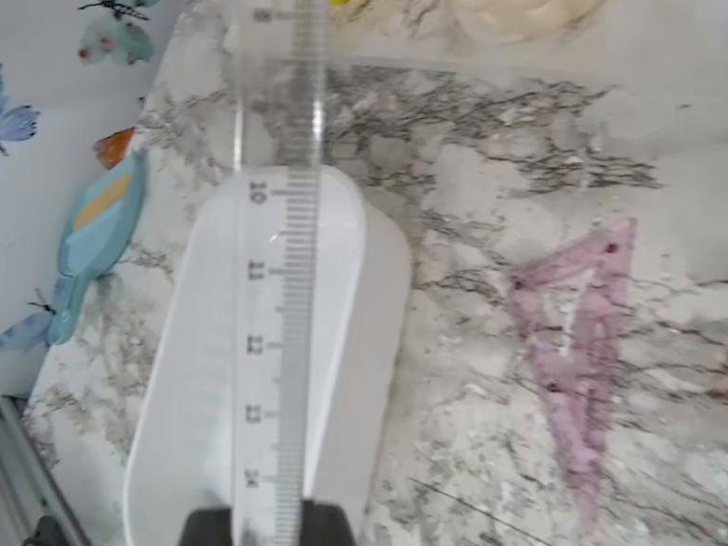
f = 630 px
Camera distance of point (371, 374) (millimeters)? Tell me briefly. 357 millimeters from the camera.
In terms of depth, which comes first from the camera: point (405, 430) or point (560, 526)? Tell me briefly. Point (560, 526) is the nearer one.
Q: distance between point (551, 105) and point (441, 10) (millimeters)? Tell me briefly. About 99 millimeters apart.
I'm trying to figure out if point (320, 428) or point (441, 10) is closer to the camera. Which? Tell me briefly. The nearer one is point (320, 428).
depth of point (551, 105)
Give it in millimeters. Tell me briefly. It's roughly 366 millimeters from the lens.
